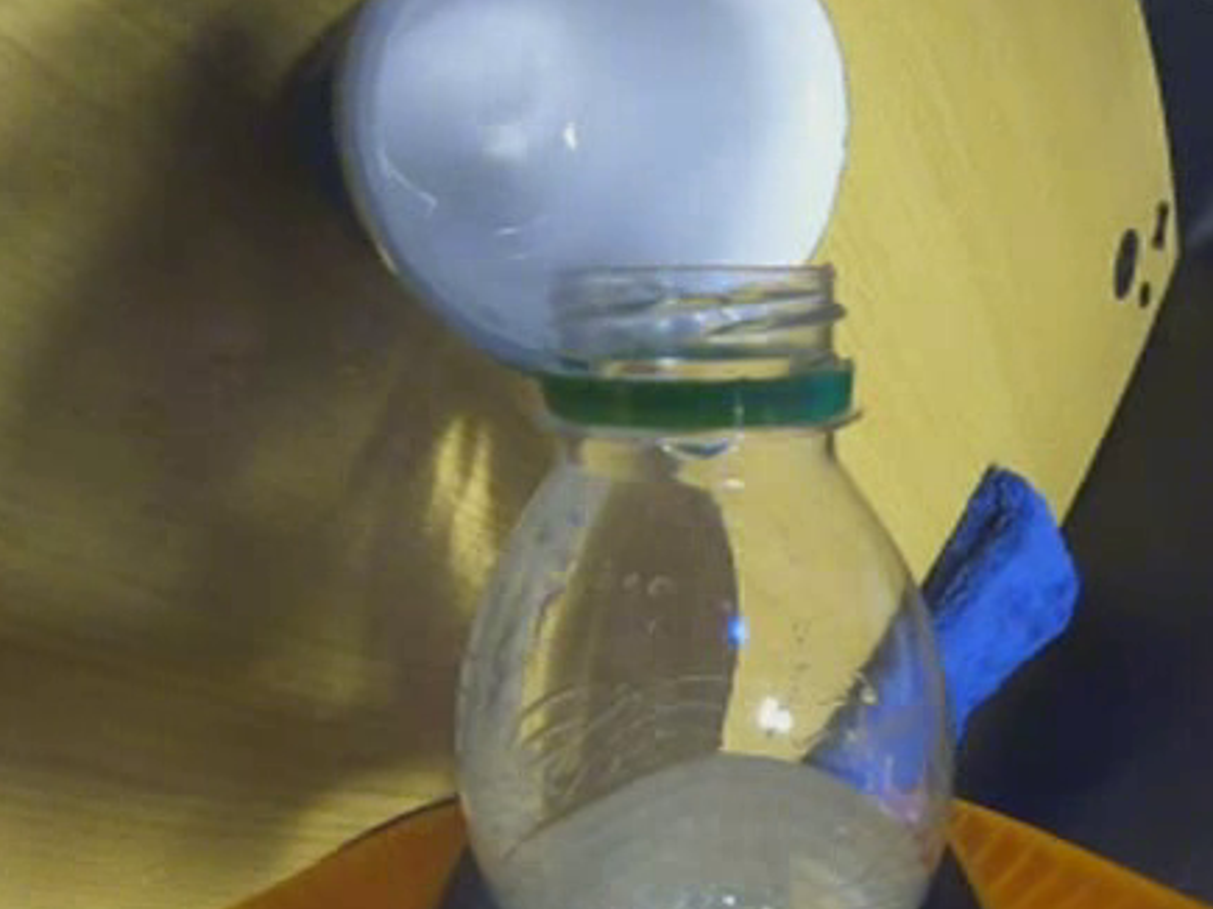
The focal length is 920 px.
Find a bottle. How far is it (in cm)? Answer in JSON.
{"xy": [706, 687], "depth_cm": 9.4}
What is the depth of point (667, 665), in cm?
9.4
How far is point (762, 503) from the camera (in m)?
0.09
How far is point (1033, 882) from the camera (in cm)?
10.7
